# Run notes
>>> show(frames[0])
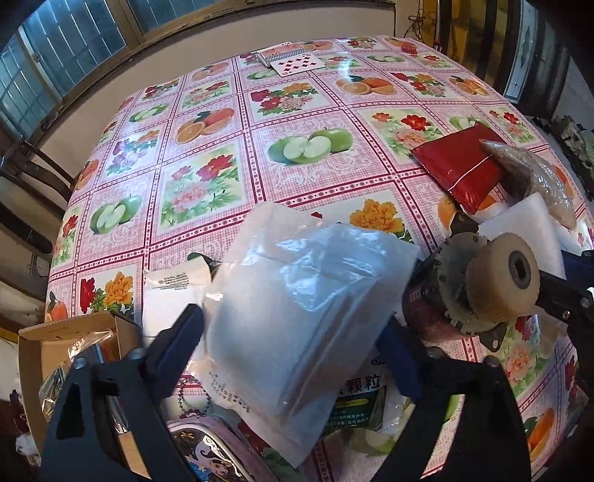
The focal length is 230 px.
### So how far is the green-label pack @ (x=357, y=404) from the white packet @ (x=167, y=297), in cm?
~15.3 centimeters

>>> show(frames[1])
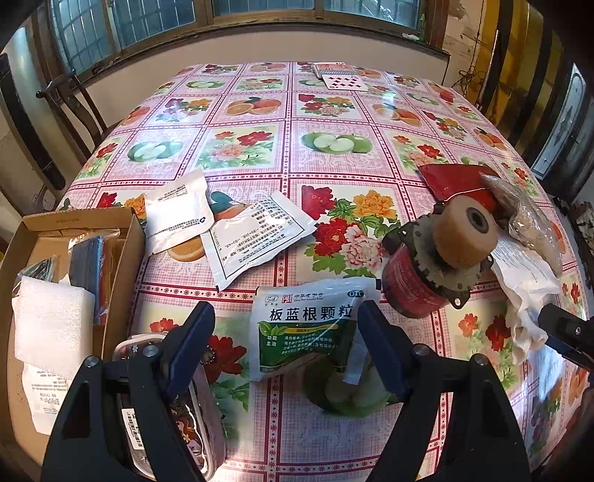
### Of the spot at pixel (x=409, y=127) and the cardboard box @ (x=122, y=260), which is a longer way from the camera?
the spot at pixel (x=409, y=127)

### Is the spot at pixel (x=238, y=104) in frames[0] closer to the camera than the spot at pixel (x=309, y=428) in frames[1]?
no

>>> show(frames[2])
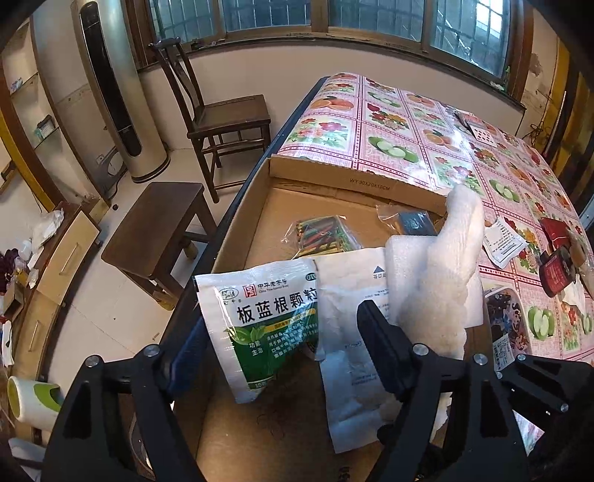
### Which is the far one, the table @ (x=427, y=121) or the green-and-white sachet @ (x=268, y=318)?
the table

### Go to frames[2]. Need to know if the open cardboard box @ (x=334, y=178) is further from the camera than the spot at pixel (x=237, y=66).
no

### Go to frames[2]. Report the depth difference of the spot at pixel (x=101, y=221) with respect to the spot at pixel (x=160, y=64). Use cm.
~72.8 centimeters

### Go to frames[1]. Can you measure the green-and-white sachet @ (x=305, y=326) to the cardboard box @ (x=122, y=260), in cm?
~13.7 centimeters

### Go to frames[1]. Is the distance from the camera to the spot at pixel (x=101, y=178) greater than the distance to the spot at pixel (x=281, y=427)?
yes

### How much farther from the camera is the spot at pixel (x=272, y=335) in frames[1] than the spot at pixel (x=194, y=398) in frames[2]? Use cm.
3.1 centimeters

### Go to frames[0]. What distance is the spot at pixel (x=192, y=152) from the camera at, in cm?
~25.0 centimeters

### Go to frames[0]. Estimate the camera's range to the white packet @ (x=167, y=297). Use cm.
~16.1 centimeters

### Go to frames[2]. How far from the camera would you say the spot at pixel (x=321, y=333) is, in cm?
~13.8 centimeters

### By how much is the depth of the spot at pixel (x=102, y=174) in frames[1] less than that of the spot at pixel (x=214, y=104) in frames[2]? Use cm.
93.7 centimeters

